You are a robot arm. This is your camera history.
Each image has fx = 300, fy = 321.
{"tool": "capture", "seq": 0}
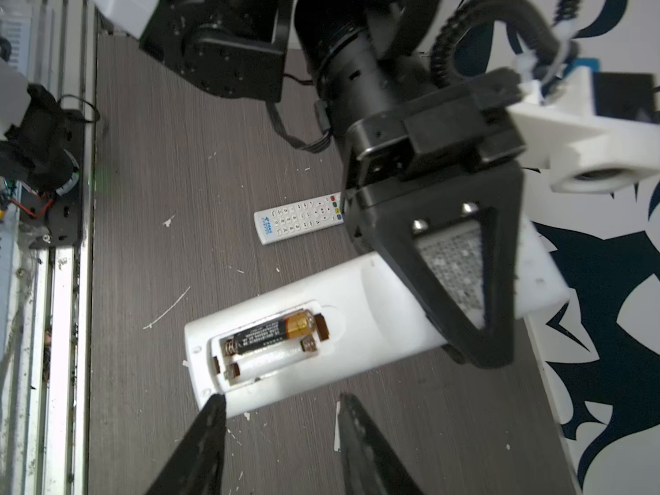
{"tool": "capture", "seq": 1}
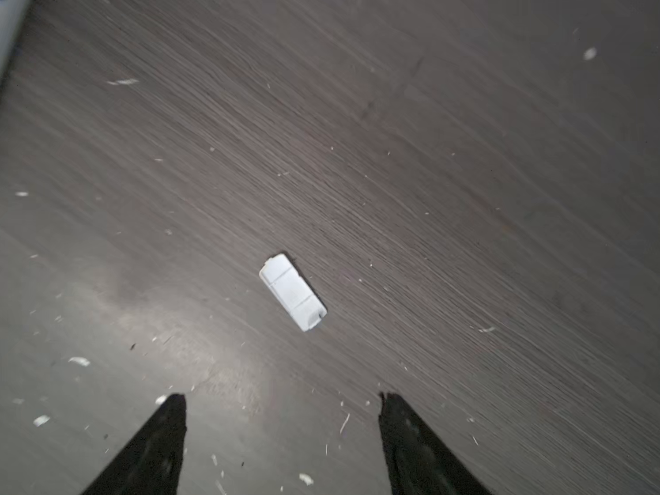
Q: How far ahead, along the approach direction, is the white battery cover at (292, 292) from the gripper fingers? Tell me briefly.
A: 13.4 cm more.
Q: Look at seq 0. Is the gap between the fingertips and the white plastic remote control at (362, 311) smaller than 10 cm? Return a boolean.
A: True
